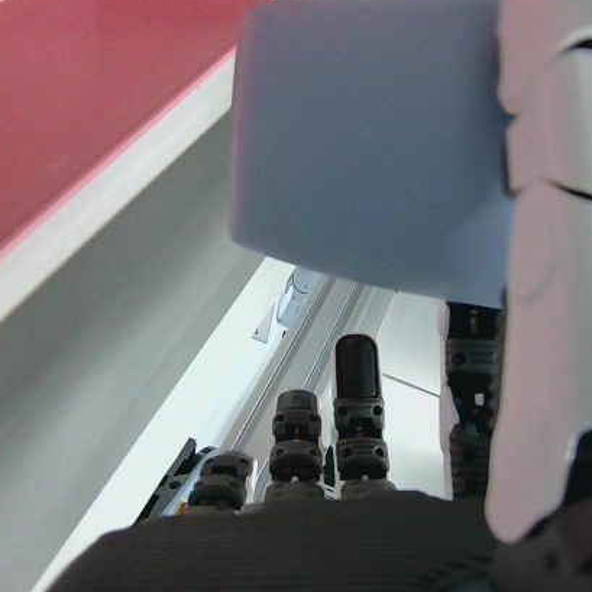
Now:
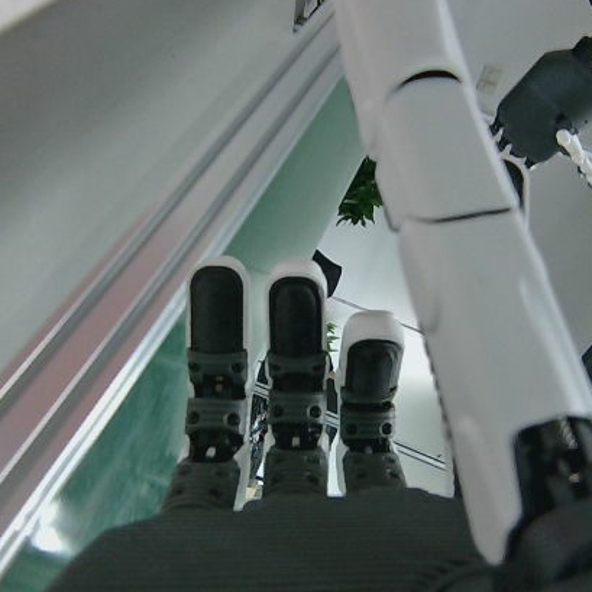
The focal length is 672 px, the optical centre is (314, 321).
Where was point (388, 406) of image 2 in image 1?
moved
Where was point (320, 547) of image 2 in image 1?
on the gripper
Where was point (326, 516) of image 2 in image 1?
on the gripper
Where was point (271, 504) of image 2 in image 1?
on the gripper
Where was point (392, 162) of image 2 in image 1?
moved
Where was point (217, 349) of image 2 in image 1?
moved
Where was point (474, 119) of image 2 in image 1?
moved
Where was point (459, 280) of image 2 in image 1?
moved
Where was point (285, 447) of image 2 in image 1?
moved
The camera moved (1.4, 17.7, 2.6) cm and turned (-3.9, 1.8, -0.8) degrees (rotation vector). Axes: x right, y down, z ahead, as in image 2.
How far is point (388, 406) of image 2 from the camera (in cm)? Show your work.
Same point in image 1: it moved, so can't triangulate
Depth by eye ≈ 20.4 cm
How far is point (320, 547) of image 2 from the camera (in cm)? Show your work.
Same point in image 1: it moves with the camera, so can't triangulate
Depth by eye ≈ 10.1 cm
